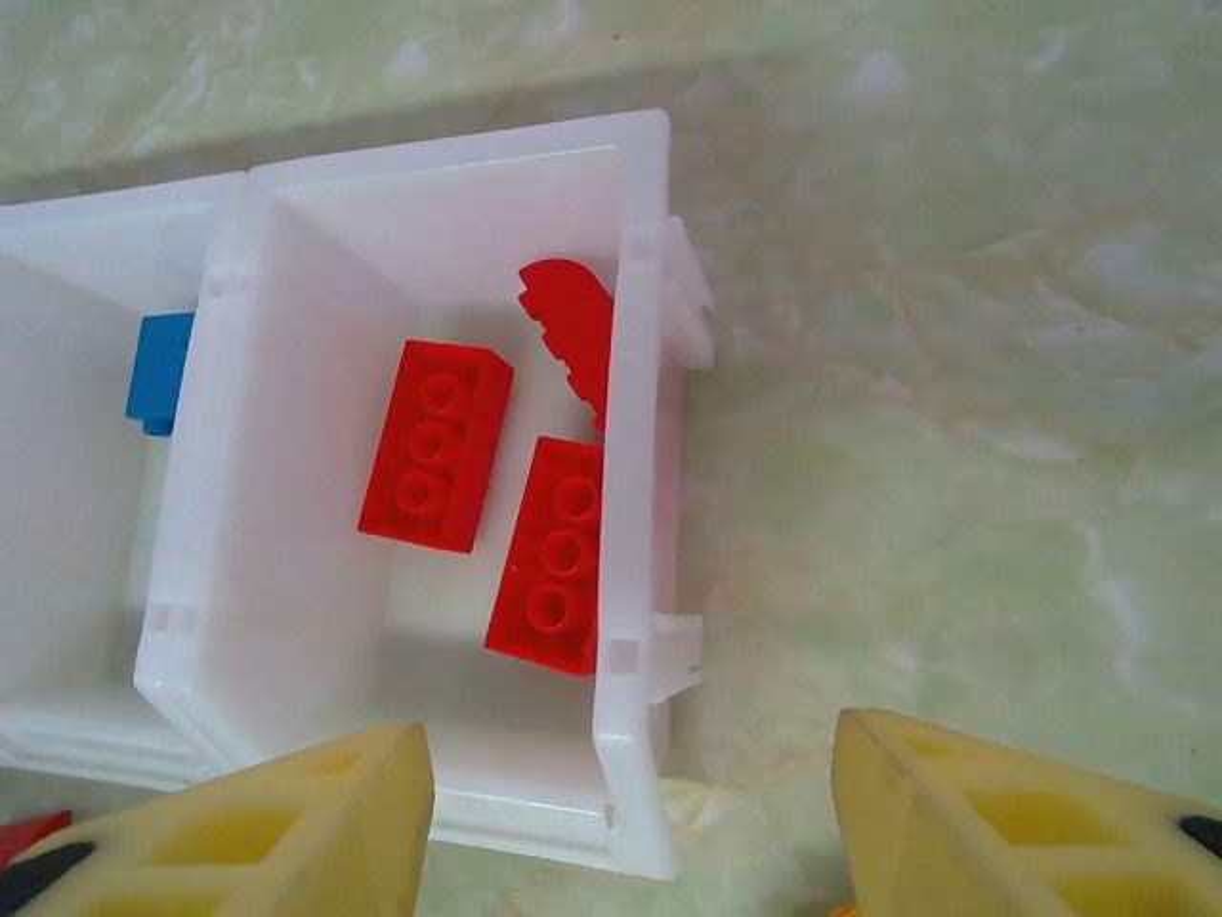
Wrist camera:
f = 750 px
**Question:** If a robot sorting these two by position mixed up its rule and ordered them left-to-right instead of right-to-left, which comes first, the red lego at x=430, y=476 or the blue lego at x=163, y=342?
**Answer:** the blue lego

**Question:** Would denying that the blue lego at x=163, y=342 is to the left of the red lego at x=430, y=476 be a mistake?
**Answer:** yes

